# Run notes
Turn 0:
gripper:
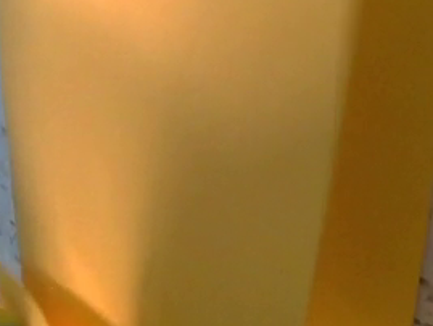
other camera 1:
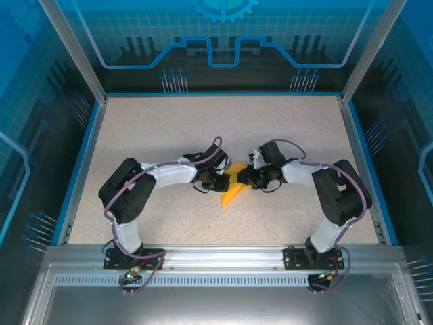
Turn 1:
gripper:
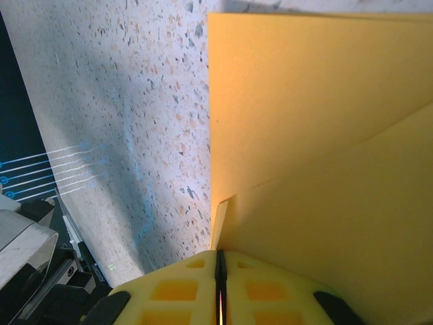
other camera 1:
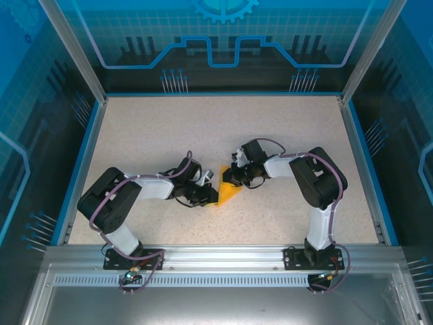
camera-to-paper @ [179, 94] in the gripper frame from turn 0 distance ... 3.8 inches.
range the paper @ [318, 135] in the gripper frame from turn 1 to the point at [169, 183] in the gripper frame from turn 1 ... 3.1 inches.
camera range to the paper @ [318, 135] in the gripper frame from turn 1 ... 2.1 inches.
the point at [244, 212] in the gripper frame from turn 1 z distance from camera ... 3.1 inches.
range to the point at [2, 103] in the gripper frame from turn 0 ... 5.4 inches.
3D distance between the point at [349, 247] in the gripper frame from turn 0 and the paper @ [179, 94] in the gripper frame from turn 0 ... 1.3 inches.
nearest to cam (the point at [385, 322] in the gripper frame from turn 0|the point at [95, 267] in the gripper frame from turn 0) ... The point at [385, 322] in the gripper frame from turn 0.
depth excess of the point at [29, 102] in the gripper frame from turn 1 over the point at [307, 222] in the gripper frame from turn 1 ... 17.6 inches.
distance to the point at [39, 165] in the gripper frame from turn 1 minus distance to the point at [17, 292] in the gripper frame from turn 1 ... 18.0 inches.
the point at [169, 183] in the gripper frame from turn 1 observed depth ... 4.7 inches.
